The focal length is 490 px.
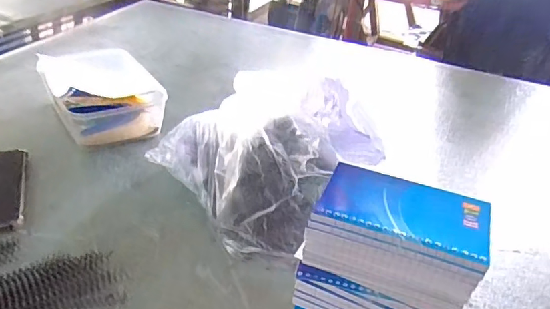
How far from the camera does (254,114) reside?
2.266 feet

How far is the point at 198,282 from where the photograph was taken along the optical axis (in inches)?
21.11

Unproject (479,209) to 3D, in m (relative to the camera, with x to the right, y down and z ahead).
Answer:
(0.166, 0.045, 0.401)

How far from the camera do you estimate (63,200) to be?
63.8 centimetres

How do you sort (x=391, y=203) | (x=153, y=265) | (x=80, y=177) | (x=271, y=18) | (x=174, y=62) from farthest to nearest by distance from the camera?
1. (x=271, y=18)
2. (x=174, y=62)
3. (x=80, y=177)
4. (x=153, y=265)
5. (x=391, y=203)

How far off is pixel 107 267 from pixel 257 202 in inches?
7.27

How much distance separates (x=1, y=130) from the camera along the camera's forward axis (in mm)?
793

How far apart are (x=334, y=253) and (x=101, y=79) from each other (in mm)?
608

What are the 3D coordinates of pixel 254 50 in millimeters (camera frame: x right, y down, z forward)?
(-51, -260, 1216)

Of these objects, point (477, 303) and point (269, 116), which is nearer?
point (477, 303)

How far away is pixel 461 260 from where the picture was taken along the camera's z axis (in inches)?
13.81

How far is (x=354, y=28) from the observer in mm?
2144

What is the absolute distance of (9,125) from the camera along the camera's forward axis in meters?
0.805

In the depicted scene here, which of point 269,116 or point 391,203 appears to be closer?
point 391,203

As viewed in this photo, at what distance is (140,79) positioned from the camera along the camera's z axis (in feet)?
2.838

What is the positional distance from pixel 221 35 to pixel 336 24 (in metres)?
1.004

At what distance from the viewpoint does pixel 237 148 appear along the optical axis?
659mm

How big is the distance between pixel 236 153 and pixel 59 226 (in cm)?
23.8

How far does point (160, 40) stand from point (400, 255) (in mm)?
939

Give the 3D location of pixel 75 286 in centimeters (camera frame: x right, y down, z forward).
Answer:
(-21.5, 14.1, 51.7)

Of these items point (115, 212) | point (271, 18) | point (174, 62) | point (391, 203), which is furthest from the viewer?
point (271, 18)

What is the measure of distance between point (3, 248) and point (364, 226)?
422mm

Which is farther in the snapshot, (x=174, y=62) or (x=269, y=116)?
(x=174, y=62)
